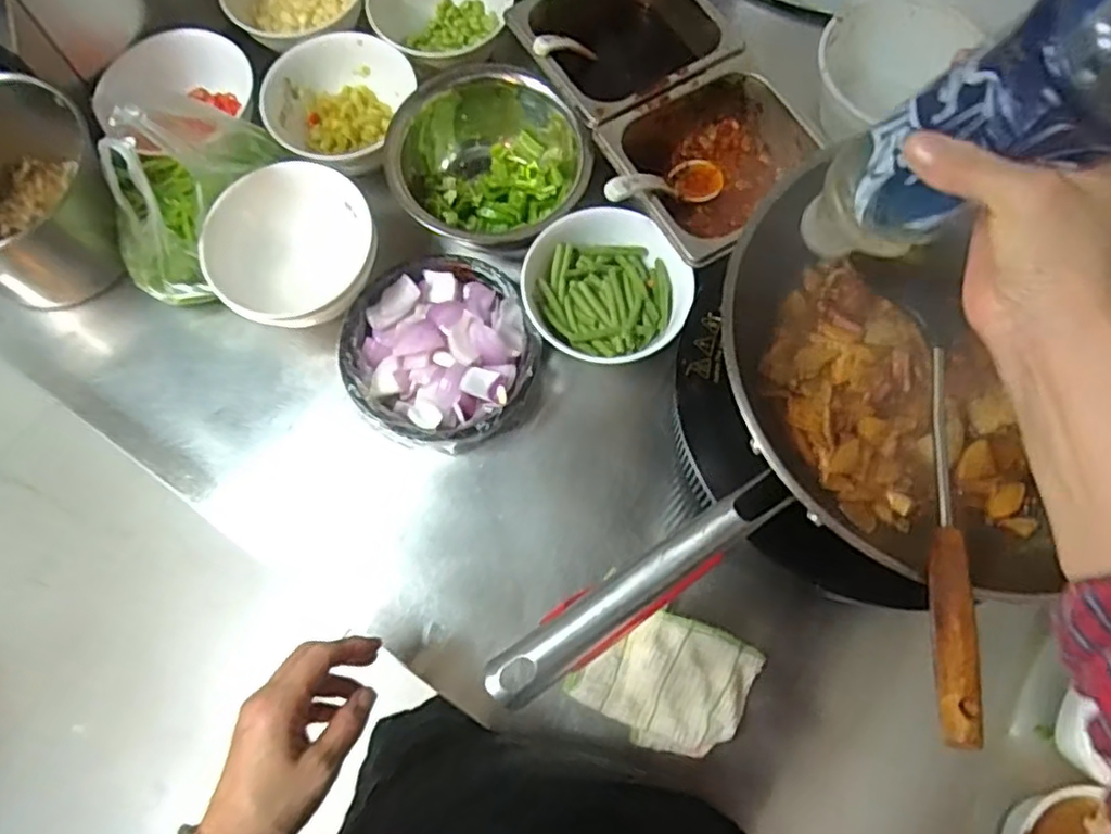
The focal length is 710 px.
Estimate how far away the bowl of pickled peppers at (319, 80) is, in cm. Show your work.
Edges: (262, 82), (385, 139)
Real size: about 13.1 cm
Apparent size = sqrt((385 - 262)^2 + (139 - 82)^2) = 136 px
Distance from the camera = focal length * real size / apparent size = 710 * 13.1 / 136 = 68.4 cm
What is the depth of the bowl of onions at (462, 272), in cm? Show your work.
Edges: (337, 354), (543, 354)
Real size: about 18.2 cm
Apparent size = 543 - 337 = 206 px
Distance from the camera = focal length * real size / apparent size = 710 * 18.2 / 206 = 62.7 cm
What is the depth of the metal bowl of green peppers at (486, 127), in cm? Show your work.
Edges: (382, 162), (593, 161)
Real size: about 19.4 cm
Apparent size = sqrt((593 - 382)^2 + (162 - 161)^2) = 211 px
Distance from the camera = focal length * real size / apparent size = 710 * 19.4 / 211 = 65.3 cm
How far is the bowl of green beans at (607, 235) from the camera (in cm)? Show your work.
Edges: (520, 285), (695, 285)
Real size: about 15.2 cm
Apparent size = 695 - 520 = 175 px
Distance from the camera = focal length * real size / apparent size = 710 * 15.2 / 175 = 61.7 cm
